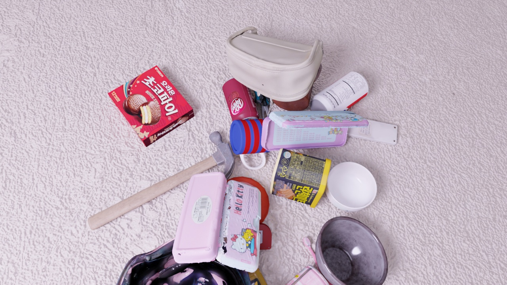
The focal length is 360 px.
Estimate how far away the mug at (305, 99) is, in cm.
84.9
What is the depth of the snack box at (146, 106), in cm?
85.1
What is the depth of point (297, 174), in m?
0.707
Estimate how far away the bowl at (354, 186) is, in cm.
77.7
